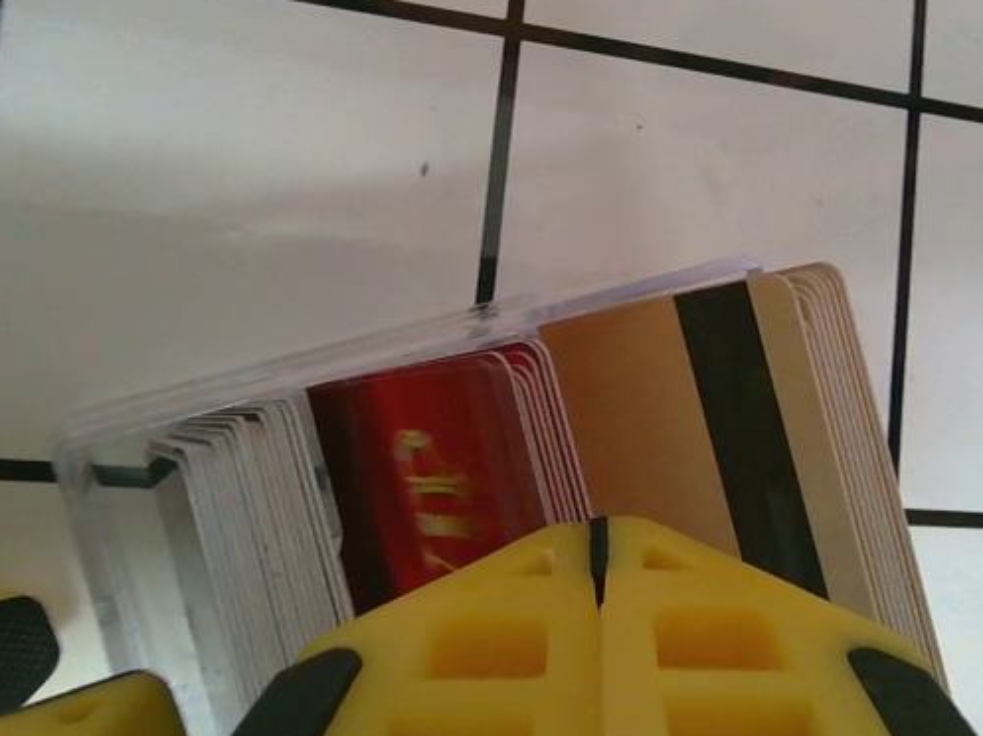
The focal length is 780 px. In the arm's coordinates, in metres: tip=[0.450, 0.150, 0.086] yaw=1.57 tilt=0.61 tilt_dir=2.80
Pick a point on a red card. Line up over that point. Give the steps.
Red card: pixel (428, 479)
Spot straight below the gripper: (517, 482)
Gap right in the picture ≈ -0.020 m
Gap up in the picture ≈ 0.009 m
Picture right, in the arm's axes = (cos(yaw), sin(yaw)) = (cos(1.57), sin(1.57)) = (0.001, 1.000)
Picture up, in the arm's axes = (-sin(yaw), cos(yaw)) = (-1.000, 0.001)
Move = gap right × picture right + gap up × picture up = -0.020 × (0.001, 1.000) + 0.009 × (-1.000, 0.001) = (-0.009, -0.020) m
Goal = tip + move = (0.450, 0.150) + (-0.009, -0.020) = (0.441, 0.130) m
Distance to move = √((-0.009)² + (-0.020)²) = 0.022 m
Lined up before moving (within 0.02 m)? 0.022 ≥ 0.02, so no
